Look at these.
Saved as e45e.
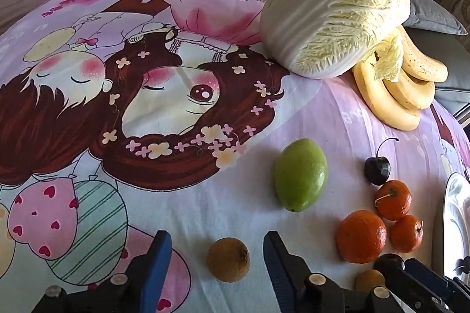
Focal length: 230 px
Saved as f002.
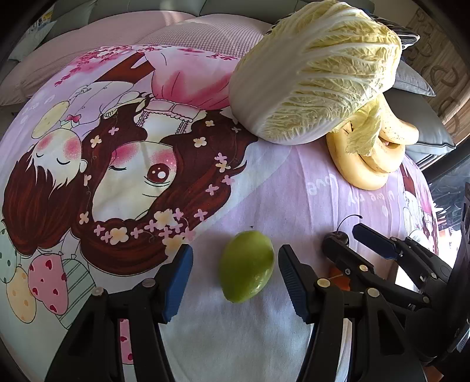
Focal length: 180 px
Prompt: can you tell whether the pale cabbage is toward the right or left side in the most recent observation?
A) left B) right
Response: B) right

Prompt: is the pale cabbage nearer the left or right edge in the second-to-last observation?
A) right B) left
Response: A) right

